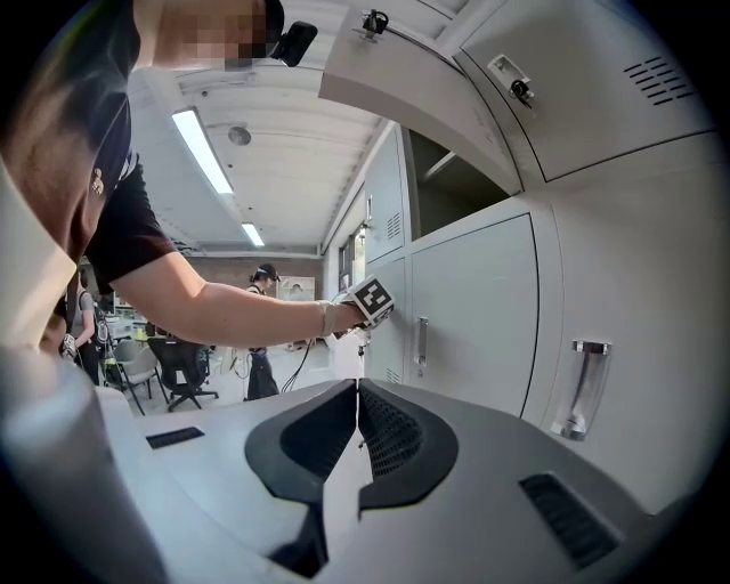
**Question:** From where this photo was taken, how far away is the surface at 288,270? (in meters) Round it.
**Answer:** Around 4.28 m.

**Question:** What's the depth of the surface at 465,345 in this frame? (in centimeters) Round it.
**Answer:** About 25 cm.

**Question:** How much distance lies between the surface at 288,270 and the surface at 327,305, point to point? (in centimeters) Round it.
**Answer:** That's roughly 443 cm.

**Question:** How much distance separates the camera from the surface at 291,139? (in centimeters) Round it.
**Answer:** I'd estimate 138 cm.

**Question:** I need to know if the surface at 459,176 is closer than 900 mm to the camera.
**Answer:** yes

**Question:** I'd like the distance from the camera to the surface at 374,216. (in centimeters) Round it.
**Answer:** It's 61 cm away.

